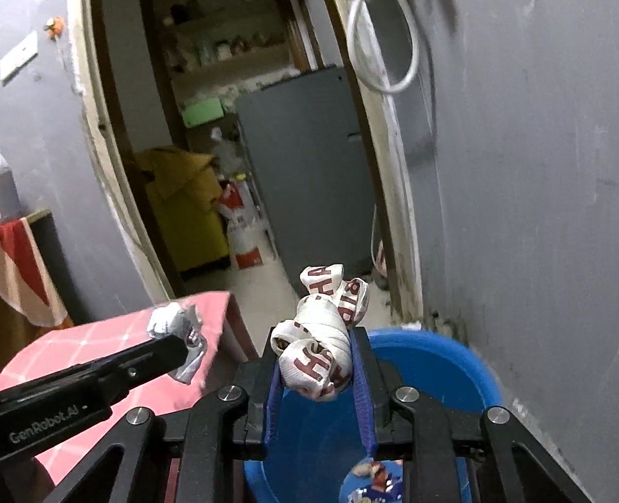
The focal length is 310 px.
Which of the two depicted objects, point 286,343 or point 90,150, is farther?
point 90,150

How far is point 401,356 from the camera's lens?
0.359m

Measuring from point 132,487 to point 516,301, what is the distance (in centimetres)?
70.7

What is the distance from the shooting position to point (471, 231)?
2.214ft

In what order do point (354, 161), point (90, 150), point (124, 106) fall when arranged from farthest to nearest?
point (124, 106) > point (354, 161) > point (90, 150)

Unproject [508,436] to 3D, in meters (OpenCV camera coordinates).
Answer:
(0.050, 0.046, 0.053)

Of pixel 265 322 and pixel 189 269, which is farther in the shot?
pixel 189 269

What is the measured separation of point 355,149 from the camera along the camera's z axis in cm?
109.2

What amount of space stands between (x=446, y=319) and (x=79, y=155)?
1173 mm

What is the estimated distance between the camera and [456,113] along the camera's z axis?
0.570m

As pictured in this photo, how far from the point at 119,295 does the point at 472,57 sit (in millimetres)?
1049

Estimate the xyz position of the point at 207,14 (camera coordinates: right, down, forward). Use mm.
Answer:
(-683, -1586, 1483)

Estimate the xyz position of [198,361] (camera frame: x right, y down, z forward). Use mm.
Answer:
(-67, 65, 164)

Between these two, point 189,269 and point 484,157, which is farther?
point 189,269

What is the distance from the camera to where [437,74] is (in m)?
0.573

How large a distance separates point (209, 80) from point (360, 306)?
2.018 meters

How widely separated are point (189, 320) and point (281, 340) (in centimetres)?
8.6

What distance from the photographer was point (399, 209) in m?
0.807

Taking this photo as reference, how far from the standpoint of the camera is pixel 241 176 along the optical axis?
1.702m

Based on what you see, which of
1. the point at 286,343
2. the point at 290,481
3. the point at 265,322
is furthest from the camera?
the point at 265,322

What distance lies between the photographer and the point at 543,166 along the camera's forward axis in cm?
37.9

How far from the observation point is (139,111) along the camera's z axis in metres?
1.584

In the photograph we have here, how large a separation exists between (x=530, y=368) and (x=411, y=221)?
0.502 metres
